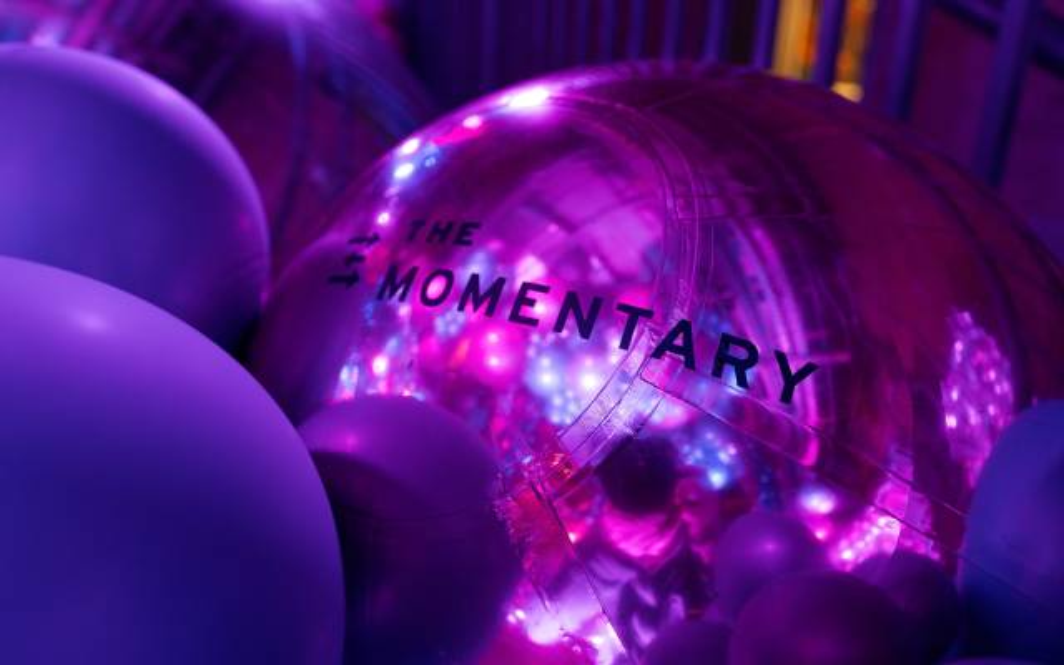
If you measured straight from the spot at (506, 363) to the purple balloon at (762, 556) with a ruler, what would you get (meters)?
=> 0.38 metres
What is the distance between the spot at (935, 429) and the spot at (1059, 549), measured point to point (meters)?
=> 0.22 metres
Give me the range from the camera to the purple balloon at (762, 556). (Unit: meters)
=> 1.81 metres
